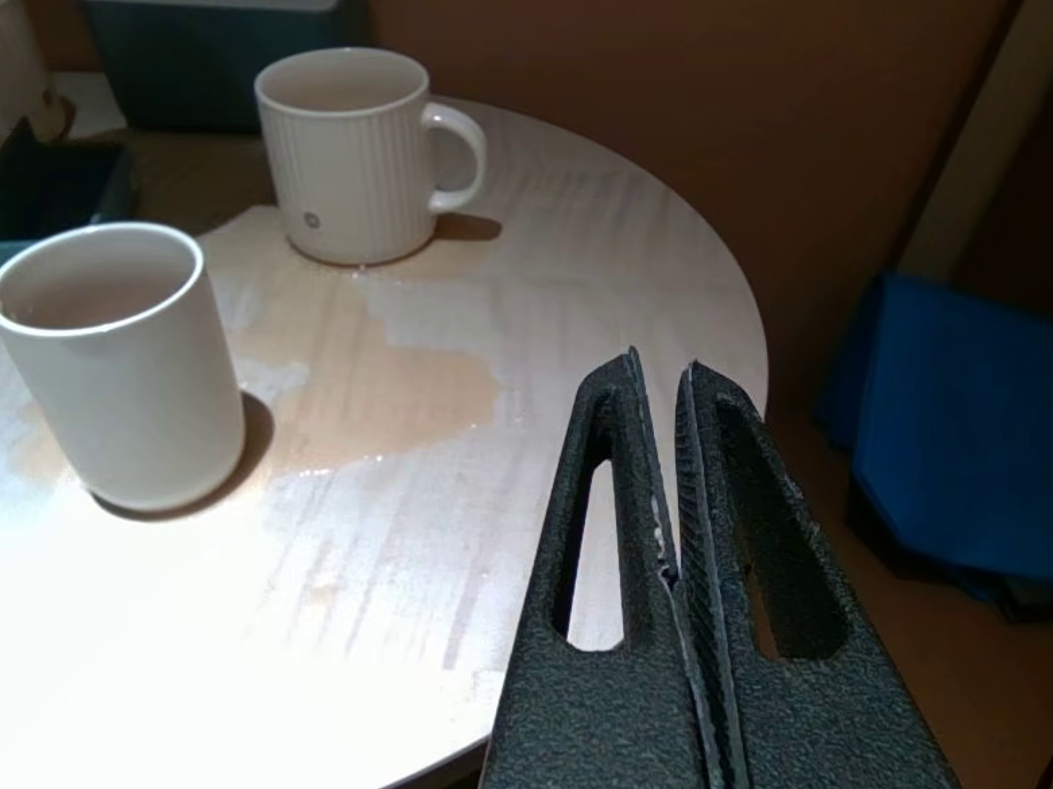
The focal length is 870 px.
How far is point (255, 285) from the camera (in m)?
0.489
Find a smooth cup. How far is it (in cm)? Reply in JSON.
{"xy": [122, 364], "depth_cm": 30.4}
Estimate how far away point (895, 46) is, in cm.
69.4
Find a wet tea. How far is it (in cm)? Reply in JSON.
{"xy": [398, 402], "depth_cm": 42.1}
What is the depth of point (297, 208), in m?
0.486
